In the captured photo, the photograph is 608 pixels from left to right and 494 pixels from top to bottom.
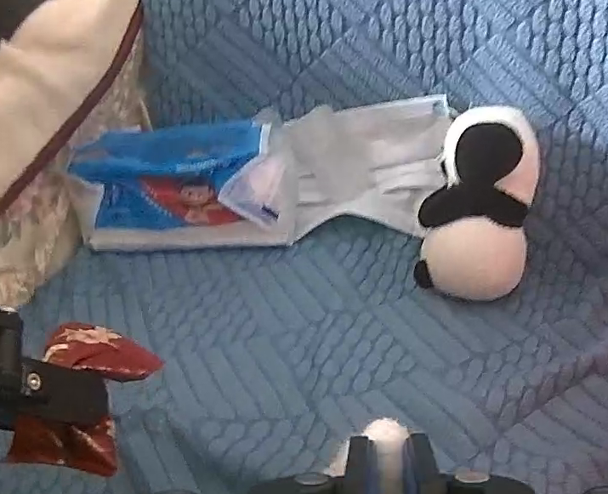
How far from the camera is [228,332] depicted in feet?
1.146

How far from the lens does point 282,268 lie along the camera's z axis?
390 mm

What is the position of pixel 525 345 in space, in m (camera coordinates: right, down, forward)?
(0.116, 0.051, 0.316)

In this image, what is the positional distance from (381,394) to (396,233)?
0.126 meters

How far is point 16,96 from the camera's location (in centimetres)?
35.4

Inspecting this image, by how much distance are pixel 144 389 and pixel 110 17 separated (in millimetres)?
249

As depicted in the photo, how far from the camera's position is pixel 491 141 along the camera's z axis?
0.988 ft

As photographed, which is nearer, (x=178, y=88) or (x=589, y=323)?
(x=589, y=323)

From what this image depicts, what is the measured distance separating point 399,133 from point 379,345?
0.146m

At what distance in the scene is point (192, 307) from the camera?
1.208ft

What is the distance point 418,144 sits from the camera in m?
0.396

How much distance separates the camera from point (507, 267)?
0.325 metres

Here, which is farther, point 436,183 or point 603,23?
point 436,183

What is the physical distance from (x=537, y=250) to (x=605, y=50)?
0.418 ft

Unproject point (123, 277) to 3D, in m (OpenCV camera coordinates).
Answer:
(-0.116, 0.018, 0.393)

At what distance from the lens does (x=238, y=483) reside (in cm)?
26.7

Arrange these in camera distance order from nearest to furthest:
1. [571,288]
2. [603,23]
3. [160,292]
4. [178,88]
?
[603,23], [571,288], [160,292], [178,88]

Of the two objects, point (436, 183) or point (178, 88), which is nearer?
point (436, 183)

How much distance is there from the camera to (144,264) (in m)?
0.408

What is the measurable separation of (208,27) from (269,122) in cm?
8.3

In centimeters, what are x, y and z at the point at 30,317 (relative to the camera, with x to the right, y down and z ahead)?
(-17.5, 4.1, 37.4)

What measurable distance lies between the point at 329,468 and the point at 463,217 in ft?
0.484

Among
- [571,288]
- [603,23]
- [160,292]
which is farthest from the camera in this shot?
[160,292]
